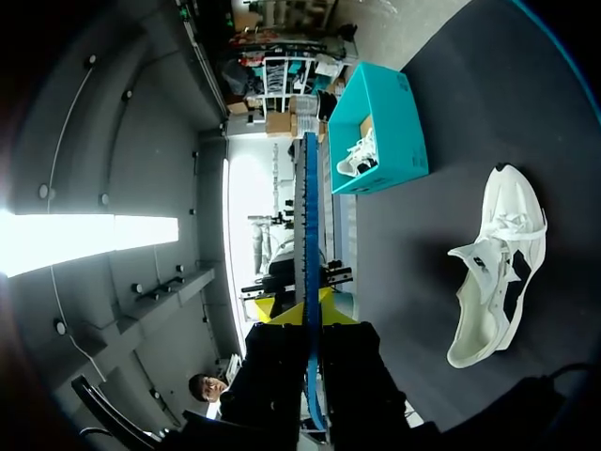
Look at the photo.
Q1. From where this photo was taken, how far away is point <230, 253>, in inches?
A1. 182.2 in

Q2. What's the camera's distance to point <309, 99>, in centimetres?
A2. 242.3 cm

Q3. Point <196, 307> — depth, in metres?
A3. 3.913 m

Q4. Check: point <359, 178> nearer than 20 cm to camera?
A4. no

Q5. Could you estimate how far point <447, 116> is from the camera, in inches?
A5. 11.2 in

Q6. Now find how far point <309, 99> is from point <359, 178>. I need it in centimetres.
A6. 267.6 cm

